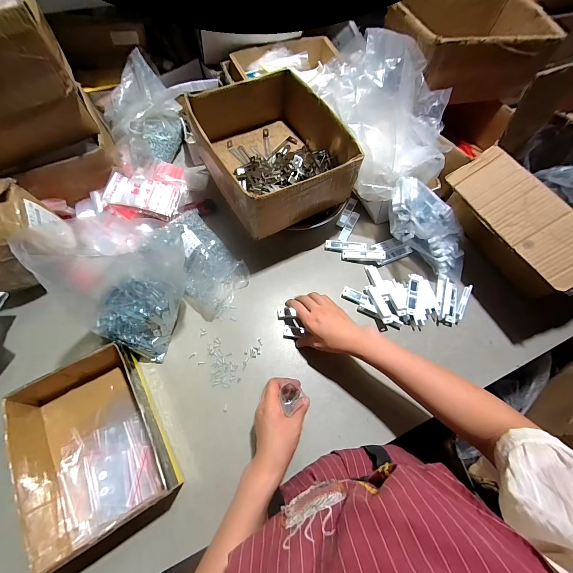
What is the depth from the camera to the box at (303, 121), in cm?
58.7
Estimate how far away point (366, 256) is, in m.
0.63
